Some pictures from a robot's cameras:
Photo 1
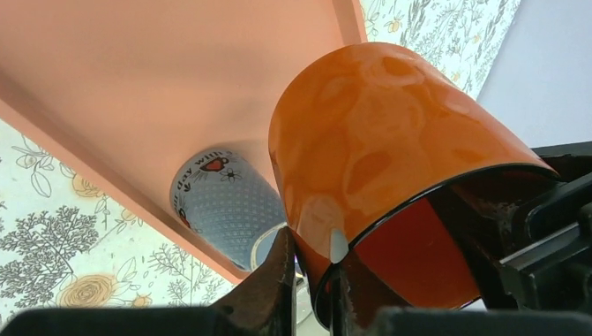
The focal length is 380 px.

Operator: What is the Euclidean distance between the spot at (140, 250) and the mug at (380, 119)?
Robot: 27.4 cm
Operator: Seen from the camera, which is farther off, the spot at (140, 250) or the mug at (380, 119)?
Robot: the spot at (140, 250)
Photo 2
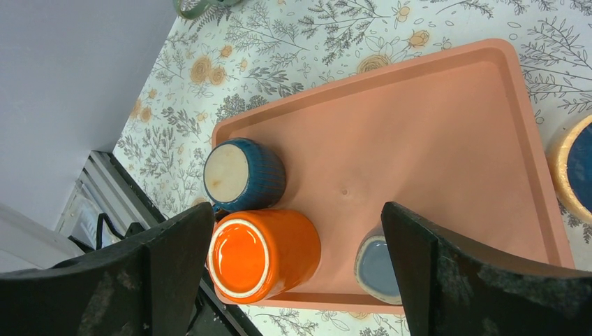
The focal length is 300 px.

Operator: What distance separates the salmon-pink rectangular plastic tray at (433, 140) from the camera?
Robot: 28.5 cm
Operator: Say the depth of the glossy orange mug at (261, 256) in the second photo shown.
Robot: 26.2 cm
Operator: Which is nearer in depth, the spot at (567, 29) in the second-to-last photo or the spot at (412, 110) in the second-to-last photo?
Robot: the spot at (412, 110) in the second-to-last photo
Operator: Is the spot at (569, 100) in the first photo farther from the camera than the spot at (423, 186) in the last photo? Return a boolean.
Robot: true
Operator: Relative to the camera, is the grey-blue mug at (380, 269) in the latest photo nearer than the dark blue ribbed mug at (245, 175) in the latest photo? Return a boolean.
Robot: true
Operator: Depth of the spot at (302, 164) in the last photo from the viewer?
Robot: 35.2 cm
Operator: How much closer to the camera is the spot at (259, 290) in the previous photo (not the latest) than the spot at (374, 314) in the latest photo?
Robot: 23.0 cm
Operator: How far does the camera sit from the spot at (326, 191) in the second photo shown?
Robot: 33.3 cm
